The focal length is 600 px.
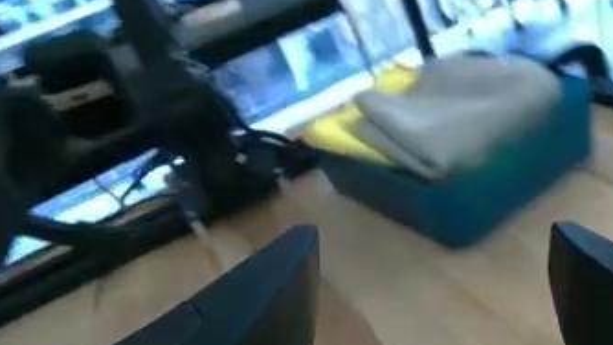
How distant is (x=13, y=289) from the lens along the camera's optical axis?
0.691 metres

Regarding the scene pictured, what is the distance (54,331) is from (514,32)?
308.0 cm

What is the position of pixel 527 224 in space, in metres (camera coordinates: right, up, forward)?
(0.174, -0.041, 0.451)

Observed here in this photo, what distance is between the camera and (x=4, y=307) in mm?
672

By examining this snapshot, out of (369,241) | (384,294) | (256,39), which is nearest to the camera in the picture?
(384,294)

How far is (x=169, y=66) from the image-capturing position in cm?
64.6

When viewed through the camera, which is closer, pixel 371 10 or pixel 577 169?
pixel 577 169

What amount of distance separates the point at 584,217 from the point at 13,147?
37.9 cm

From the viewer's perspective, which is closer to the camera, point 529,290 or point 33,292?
point 529,290

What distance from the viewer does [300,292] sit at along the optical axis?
88 mm

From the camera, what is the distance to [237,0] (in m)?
1.229

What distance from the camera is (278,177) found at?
2.328 ft

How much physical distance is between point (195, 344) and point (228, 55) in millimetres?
1009

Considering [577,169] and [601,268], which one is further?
[577,169]

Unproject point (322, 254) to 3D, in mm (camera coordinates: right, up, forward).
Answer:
(16, -73, 539)

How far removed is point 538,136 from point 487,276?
0.127m

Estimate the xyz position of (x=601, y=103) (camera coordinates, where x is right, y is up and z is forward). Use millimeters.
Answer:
(300, 70, 571)

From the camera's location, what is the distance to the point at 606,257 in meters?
0.083

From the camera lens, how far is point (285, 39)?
1.097 metres

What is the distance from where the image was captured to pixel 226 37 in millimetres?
1035

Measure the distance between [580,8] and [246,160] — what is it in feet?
10.730

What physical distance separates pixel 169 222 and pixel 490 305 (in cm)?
40.8

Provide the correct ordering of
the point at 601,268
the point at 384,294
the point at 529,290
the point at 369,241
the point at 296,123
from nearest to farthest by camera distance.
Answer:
the point at 601,268 < the point at 529,290 < the point at 384,294 < the point at 369,241 < the point at 296,123
